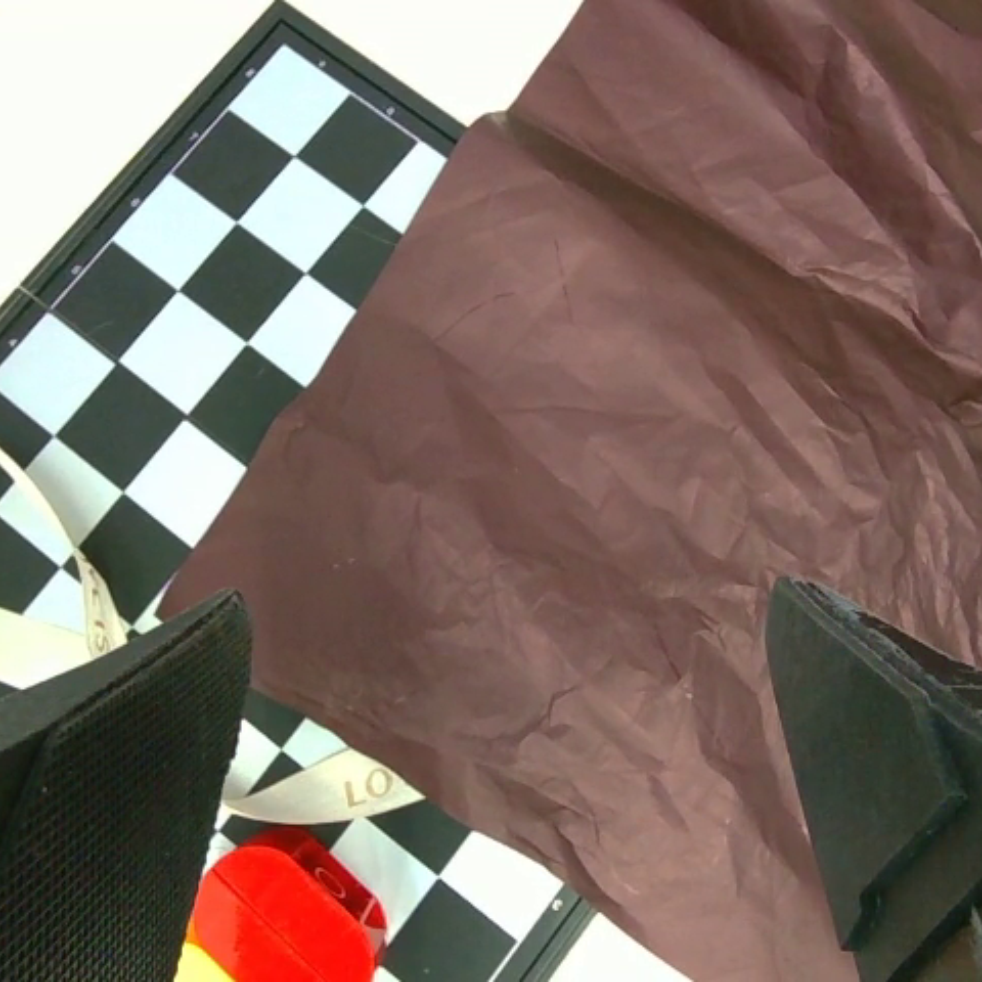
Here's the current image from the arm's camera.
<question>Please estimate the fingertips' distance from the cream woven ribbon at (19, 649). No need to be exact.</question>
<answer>around 25 cm</answer>
